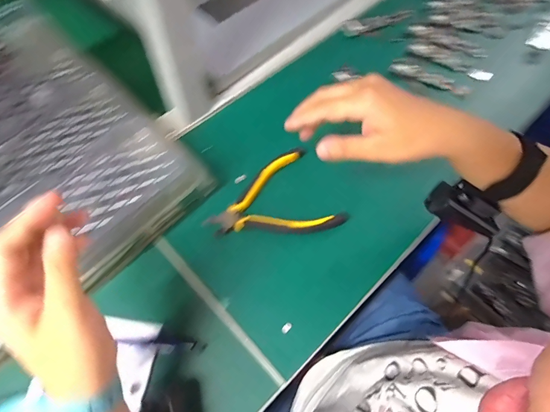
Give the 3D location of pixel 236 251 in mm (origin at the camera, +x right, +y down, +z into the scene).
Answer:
(-43, 51, 388)

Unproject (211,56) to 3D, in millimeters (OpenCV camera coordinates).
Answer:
(-139, -326, 751)

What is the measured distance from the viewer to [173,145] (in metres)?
0.395

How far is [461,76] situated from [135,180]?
0.478 m

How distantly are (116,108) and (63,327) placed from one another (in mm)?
282

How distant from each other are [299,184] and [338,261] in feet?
0.319

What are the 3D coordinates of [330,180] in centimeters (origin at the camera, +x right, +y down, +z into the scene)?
(6.2, -2.9, 38.7)

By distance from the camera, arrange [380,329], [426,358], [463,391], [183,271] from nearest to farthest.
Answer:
[463,391]
[426,358]
[183,271]
[380,329]

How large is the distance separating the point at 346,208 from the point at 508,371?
0.201 meters

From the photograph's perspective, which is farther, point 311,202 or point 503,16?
point 503,16

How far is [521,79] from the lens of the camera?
52.1 centimetres

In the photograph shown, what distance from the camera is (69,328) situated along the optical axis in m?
0.200

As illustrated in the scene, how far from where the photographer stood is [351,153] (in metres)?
0.283

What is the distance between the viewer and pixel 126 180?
1.186ft

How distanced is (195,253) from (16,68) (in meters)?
0.341

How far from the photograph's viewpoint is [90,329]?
8.27 inches

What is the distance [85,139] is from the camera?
0.386 m

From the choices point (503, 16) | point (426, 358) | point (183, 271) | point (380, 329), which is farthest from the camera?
point (503, 16)

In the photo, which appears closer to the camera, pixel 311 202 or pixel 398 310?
pixel 311 202

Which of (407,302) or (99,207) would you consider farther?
(407,302)

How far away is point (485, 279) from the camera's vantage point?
25.70 inches

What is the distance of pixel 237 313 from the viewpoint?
1.194 ft

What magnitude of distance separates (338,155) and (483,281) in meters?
0.532
